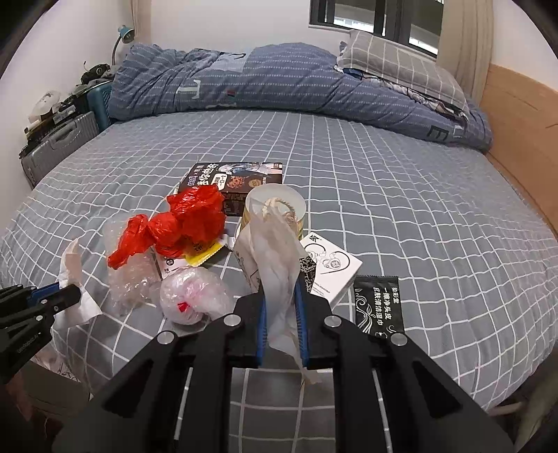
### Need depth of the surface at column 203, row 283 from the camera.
Close to 172 millimeters.

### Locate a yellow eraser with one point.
I don't see the yellow eraser anywhere in the frame.

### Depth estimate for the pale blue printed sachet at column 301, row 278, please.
I can't tell, because I don't see any pale blue printed sachet.

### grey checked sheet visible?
yes

